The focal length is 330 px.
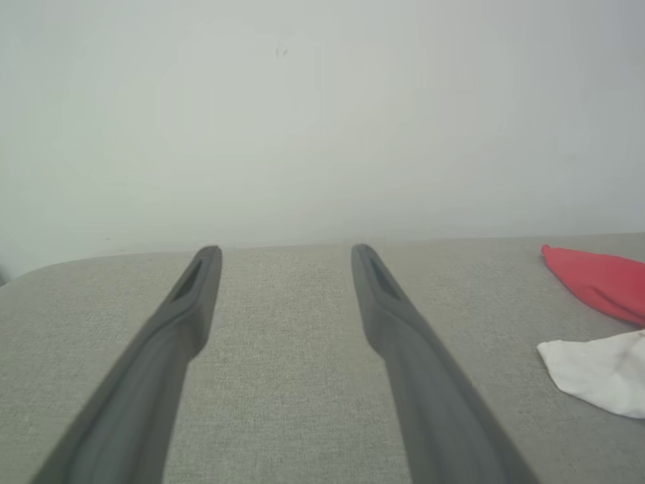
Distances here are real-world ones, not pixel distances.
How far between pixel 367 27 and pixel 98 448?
600 mm

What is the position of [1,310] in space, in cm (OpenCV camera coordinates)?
(-36.7, 7.9, 34.0)

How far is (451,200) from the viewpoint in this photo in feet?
2.15

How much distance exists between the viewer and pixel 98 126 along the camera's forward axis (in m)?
0.54

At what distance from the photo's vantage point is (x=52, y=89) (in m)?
0.50

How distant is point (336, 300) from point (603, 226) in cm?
68.5

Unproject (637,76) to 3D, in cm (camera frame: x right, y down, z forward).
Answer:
(55.2, -28.8, 57.2)

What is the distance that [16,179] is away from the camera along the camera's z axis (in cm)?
56.7

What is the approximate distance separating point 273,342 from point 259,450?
0.09 m

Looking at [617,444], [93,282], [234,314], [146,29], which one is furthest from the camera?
[146,29]

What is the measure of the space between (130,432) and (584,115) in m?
0.78

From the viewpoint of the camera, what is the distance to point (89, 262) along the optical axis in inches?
17.42

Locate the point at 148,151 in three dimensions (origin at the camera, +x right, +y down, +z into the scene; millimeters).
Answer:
(-314, -163, 567)

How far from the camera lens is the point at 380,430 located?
0.728 ft

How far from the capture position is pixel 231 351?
0.28 m

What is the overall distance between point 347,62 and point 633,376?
0.52 meters

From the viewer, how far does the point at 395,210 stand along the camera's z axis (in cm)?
65.6

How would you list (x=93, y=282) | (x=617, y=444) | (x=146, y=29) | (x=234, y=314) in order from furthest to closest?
1. (x=146, y=29)
2. (x=93, y=282)
3. (x=234, y=314)
4. (x=617, y=444)

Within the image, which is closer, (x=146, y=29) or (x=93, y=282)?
(x=93, y=282)

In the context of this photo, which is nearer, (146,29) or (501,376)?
(501,376)

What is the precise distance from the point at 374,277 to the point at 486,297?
30.0 centimetres

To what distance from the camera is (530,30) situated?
1.733ft

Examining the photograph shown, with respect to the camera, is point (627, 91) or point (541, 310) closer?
point (541, 310)
